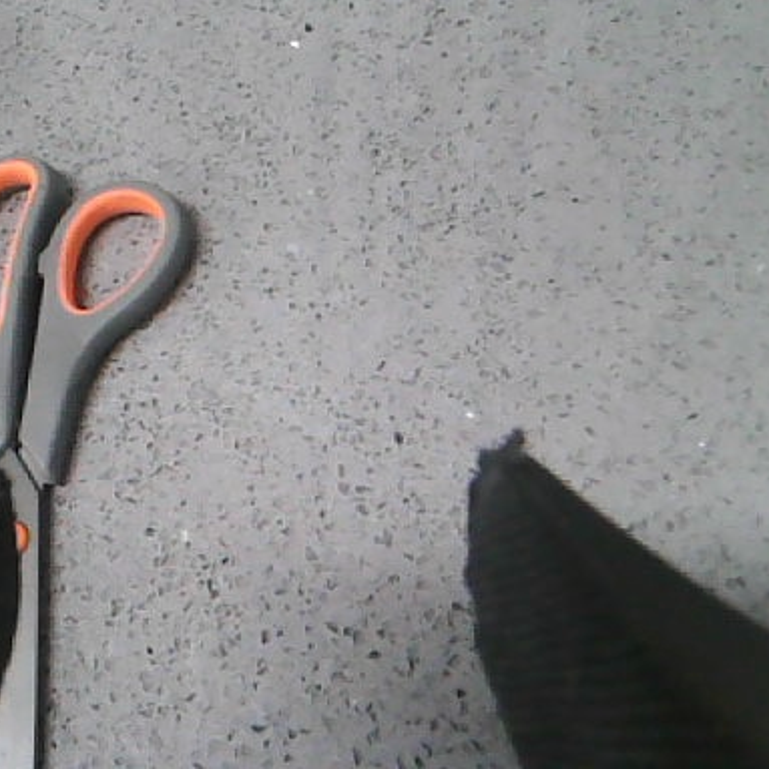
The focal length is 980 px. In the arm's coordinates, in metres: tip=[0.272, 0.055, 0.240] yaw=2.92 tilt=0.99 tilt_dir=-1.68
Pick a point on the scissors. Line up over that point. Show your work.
Scissors: at (25, 378)
Going straight down, the gripper lands at: (357, 730)
Gap right in the picture ≈ -0.081 m
Gap up in the picture ≈ 0.089 m
Picture right, in the arm's axes = (cos(yaw), sin(yaw)) = (cos(2.92), sin(2.92)) = (-0.976, 0.220)
Picture up, in the arm's axes = (-sin(yaw), cos(yaw)) = (-0.220, -0.976)
Move = gap right × picture right + gap up × picture up = -0.081 × (-0.976, 0.220) + 0.089 × (-0.220, -0.976) = (0.059, -0.105) m
Goal = tip + move = (0.272, 0.055) + (0.059, -0.105) = (0.331, -0.050) m
Distance to move = √(0.059² + (-0.105)²) = 0.120 m
Lined up already (within 0.02 m)? 0.120 ≥ 0.02, so no
